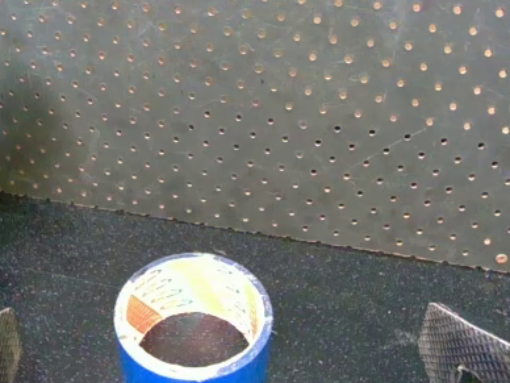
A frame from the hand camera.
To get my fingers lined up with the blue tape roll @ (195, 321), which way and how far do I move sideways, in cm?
Best guess: 2 cm to the left.
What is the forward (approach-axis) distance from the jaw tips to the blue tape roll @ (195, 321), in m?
Approx. 0.14 m.
